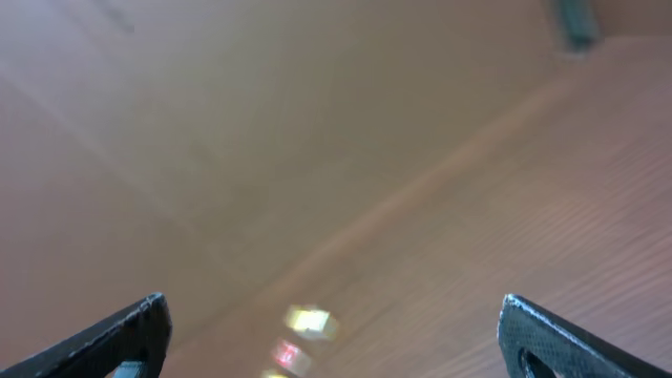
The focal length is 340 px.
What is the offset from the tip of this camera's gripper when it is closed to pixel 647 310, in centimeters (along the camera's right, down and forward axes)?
(27.2, 7.1, 19.7)

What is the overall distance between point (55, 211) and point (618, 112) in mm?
953

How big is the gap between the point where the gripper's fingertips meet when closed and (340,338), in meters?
0.432

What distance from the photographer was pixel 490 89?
0.667 metres

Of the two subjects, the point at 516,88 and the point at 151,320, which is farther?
the point at 516,88

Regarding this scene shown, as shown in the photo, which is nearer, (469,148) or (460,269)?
(460,269)

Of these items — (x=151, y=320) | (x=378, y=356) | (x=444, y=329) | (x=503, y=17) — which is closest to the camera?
(x=151, y=320)

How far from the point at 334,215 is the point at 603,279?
47.7cm

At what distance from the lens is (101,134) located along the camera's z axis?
603mm

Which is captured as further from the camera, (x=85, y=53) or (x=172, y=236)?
(x=172, y=236)

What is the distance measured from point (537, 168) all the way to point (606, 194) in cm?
10.4

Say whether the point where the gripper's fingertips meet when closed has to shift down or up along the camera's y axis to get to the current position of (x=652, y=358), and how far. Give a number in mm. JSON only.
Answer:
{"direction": "down", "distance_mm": 100}

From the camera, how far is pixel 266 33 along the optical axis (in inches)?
22.68

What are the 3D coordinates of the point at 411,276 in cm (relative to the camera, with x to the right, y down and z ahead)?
(11.2, 12.8, 48.7)

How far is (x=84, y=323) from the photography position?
0.755 metres

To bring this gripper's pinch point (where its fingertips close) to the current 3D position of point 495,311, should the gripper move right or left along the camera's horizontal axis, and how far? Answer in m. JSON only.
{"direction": "right", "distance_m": 0.179}

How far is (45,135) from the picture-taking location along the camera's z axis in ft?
1.935

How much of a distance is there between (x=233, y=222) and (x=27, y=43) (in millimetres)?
442

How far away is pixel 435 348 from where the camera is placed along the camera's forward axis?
0.387m

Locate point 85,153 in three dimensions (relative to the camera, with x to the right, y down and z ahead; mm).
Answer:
(-448, -61, 612)

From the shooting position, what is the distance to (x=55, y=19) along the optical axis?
0.528 m

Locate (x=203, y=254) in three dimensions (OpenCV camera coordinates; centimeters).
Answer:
(-27.6, 14.3, 72.3)

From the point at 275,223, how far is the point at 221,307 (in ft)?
0.822

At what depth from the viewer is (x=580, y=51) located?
2.040ft

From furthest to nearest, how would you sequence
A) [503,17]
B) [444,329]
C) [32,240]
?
[32,240], [503,17], [444,329]

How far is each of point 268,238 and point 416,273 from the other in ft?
1.161

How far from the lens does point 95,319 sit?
0.753m
